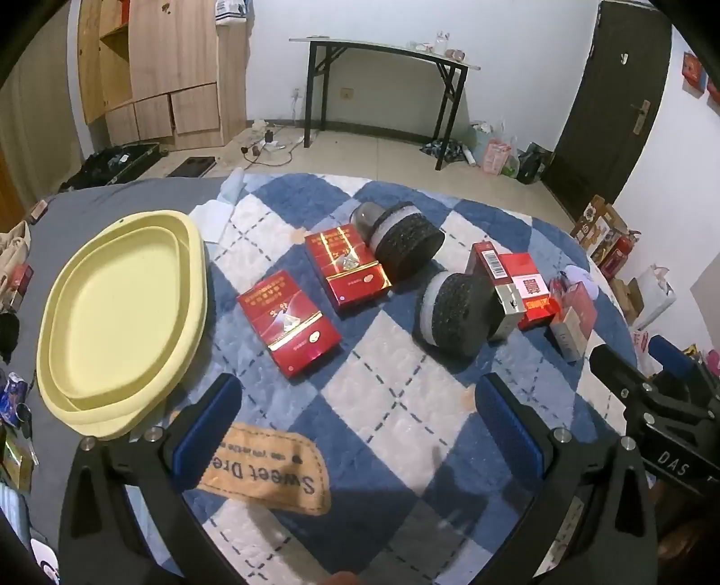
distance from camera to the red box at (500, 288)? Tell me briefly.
Maybe 23.4 centimeters.
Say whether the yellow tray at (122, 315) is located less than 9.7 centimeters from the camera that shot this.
No.
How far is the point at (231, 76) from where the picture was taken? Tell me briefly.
122.8 centimeters from the camera.
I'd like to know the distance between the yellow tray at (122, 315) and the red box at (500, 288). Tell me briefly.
Somewhere around 41.0 centimeters.
